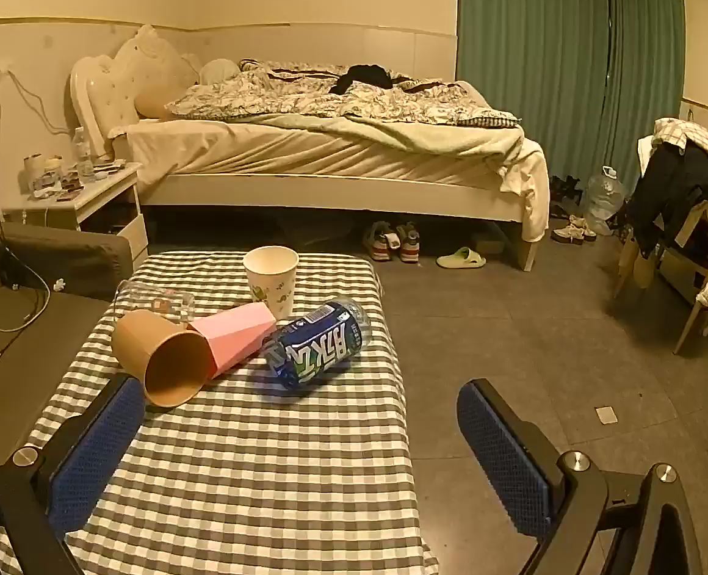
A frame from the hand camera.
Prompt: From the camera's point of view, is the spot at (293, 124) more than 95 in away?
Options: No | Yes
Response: No

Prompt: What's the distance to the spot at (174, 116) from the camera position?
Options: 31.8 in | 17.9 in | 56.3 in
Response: 56.3 in

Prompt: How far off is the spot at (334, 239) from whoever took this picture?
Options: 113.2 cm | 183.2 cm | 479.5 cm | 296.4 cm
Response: 183.2 cm

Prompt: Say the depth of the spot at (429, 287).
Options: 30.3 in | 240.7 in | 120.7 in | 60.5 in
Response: 60.5 in

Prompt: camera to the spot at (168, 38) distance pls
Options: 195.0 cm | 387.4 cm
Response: 195.0 cm

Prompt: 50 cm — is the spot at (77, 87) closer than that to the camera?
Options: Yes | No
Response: No

